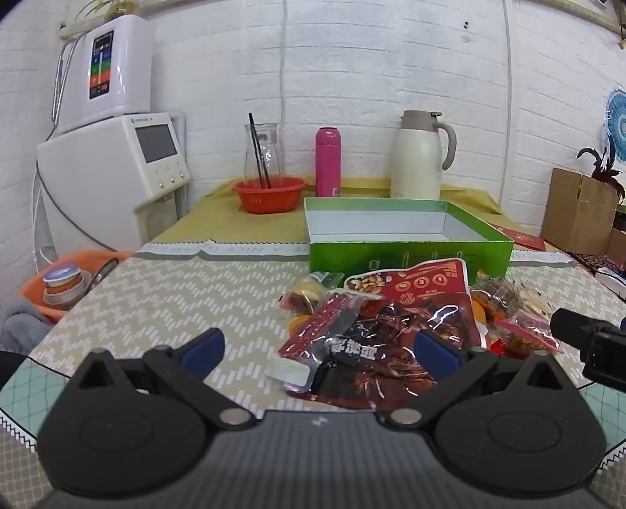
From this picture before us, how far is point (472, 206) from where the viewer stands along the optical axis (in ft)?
2.495

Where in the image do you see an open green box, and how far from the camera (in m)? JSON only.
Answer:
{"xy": [410, 250], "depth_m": 0.325}

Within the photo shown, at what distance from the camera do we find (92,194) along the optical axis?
0.554m

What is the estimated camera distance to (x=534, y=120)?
66.1cm

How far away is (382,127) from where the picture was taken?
2.358ft

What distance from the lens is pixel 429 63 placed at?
62.9cm

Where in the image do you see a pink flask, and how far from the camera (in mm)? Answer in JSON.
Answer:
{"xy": [327, 162], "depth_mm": 682}

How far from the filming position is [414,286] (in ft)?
0.859

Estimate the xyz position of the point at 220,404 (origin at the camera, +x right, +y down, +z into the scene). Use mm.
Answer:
(-25, 35, 62)

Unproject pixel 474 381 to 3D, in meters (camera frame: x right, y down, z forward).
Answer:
(0.044, 0.035, 0.070)

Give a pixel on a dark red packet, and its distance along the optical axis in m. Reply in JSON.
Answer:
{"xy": [384, 352], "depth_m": 0.212}

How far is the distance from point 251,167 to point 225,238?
22.1 centimetres

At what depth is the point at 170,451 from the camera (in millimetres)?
43

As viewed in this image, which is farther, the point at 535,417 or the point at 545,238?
the point at 545,238

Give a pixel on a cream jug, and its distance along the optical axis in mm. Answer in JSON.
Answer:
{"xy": [420, 157], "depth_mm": 638}

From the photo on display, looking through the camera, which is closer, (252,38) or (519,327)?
(519,327)

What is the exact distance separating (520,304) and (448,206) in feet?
0.977

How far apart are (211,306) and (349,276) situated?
0.165 metres

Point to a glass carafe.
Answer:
(264, 153)

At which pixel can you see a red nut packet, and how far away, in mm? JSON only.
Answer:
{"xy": [423, 282], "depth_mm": 263}

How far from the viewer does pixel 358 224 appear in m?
0.525

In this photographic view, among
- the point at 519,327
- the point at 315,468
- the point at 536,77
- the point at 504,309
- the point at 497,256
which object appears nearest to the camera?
the point at 315,468

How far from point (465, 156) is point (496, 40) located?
0.413 meters
